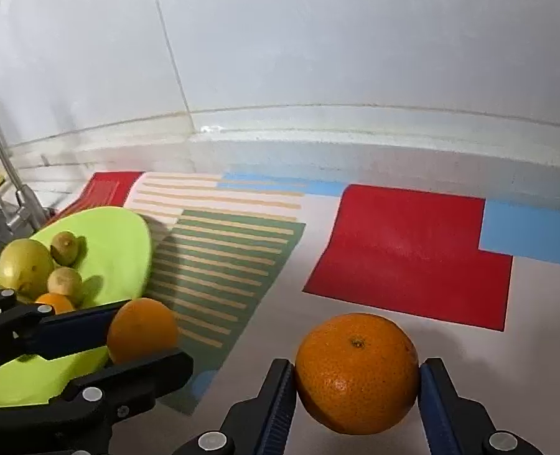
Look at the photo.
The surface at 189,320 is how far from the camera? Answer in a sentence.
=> From where the picture was taken, the surface at 189,320 is about 20.7 centimeters away.
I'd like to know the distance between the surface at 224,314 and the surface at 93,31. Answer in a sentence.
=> The surface at 224,314 and the surface at 93,31 sit about 29.6 centimeters from each other.
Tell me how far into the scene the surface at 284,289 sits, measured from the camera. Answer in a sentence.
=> In this image, the depth of the surface at 284,289 is roughly 20.7 centimeters.
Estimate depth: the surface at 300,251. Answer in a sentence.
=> The photo places the surface at 300,251 at a depth of 22.4 centimeters.
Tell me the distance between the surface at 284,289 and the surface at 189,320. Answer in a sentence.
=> Going straight from the surface at 284,289 to the surface at 189,320 covers 5.7 centimeters.
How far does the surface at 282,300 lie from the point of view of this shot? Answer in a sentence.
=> From the lens, the surface at 282,300 is about 20.1 centimeters away.
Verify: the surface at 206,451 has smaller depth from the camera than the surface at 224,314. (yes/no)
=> Yes.
